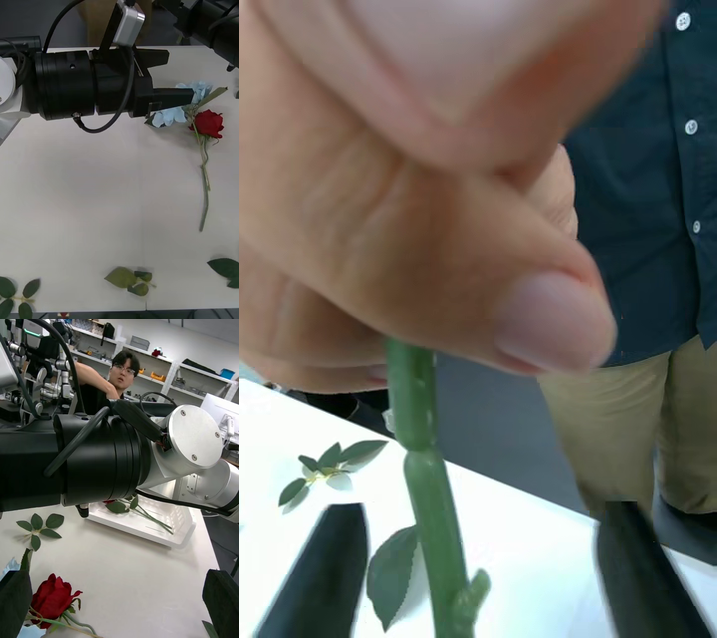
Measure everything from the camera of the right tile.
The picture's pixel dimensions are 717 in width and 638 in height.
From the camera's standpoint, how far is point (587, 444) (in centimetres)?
58.5

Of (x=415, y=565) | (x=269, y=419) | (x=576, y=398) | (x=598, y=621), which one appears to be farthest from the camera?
(x=269, y=419)

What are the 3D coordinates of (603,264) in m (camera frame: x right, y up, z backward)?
(0.137, 0.058, -0.410)

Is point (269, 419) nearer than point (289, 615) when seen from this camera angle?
No

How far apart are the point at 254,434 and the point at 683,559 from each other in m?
0.68

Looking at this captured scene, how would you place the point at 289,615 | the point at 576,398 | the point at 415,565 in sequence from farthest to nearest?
the point at 576,398, the point at 415,565, the point at 289,615

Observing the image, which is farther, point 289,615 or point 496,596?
point 496,596

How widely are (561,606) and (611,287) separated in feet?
1.02

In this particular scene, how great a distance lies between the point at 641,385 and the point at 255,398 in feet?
2.43

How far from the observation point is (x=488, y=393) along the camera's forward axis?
1.76m

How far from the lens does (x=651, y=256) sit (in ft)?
1.32

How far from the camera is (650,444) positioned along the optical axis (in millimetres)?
610

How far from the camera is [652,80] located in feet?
1.06

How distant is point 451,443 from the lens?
1.57 meters

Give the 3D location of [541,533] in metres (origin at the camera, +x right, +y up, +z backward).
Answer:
(0.073, -0.224, -0.408)

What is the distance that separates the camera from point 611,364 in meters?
0.49

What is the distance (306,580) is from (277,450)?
0.65 metres

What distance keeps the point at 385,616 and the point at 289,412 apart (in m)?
0.45

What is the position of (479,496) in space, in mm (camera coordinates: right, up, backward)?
(8, -211, -466)

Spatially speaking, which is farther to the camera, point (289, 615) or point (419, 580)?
point (419, 580)

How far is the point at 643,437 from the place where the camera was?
1.917 feet

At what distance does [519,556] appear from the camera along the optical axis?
39.7 cm

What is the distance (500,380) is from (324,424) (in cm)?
120.4
